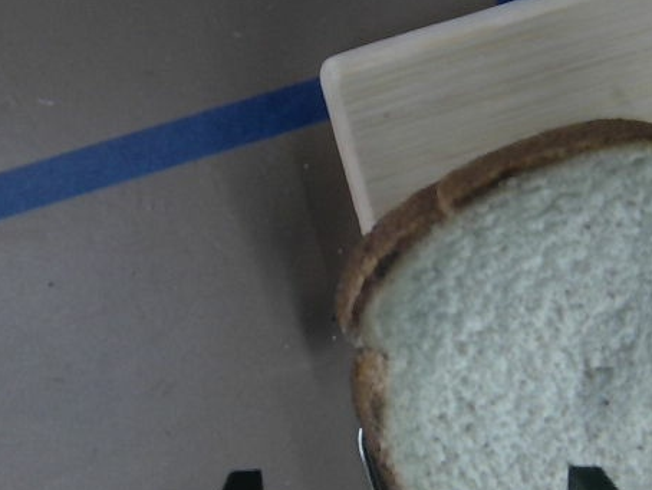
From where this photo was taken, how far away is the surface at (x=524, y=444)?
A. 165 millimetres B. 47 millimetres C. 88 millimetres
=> A
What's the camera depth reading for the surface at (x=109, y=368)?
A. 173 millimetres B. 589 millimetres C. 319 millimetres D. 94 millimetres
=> A
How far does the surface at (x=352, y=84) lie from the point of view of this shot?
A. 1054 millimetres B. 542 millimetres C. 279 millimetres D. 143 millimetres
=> D
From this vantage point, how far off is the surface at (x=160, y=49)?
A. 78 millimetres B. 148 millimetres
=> B
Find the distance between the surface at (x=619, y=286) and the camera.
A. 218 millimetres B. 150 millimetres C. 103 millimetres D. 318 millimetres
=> B
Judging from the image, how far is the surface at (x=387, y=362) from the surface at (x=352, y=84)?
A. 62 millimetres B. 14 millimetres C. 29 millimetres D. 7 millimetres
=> A
